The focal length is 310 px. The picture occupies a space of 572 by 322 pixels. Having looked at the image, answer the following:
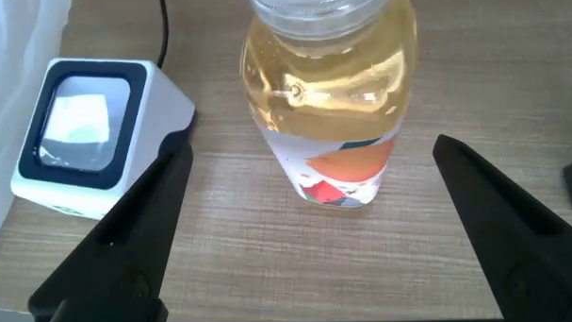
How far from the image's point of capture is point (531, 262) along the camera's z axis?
2.76 inches

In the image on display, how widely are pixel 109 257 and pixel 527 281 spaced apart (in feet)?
0.326

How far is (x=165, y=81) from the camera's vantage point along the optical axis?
8.85 inches

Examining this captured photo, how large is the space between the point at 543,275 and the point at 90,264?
0.335 feet

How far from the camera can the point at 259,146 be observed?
0.829 feet

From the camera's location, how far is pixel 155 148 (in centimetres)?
21.6

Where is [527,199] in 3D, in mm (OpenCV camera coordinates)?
(64, 10, 79)

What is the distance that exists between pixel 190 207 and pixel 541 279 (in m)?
0.221

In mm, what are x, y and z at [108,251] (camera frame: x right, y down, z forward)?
(-42, 22, 73)

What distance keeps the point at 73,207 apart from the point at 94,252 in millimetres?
168

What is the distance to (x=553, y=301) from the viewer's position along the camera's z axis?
0.064 m

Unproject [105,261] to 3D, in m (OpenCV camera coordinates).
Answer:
(-0.042, 0.023, 0.070)

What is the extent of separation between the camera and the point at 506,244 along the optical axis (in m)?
0.078

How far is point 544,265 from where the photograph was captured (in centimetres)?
6.7

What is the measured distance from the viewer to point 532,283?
2.75 inches

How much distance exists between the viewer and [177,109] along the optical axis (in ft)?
0.775
